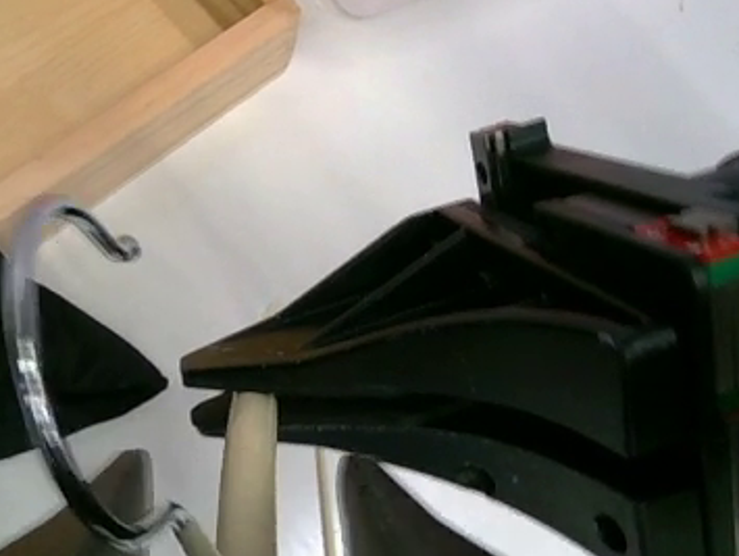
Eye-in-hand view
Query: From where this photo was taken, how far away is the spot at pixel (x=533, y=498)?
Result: ~0.164 m
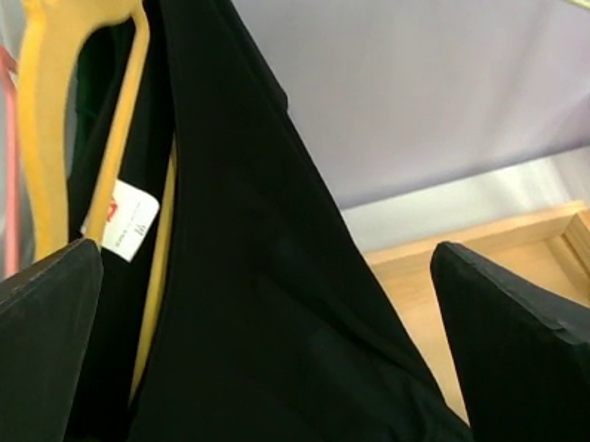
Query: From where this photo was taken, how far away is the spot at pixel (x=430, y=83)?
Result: ~0.598 m
